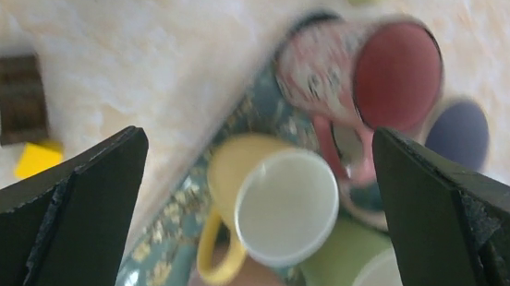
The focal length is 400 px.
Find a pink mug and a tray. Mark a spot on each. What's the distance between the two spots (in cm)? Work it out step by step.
Pink mug: at (339, 49), depth ≈ 28.6 cm
Tray: at (157, 265), depth ≈ 34.9 cm
Offset in the image plane ≈ 23.5 cm
Depth offset = 34.9 - 28.6 = 6.3 cm
Distance = √(offset in the image plane² + depth offset²) = √(23.5² + 6.3²) = 24.3 cm
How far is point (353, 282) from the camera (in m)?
0.311
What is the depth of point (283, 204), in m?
0.318
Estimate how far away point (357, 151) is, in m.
0.308
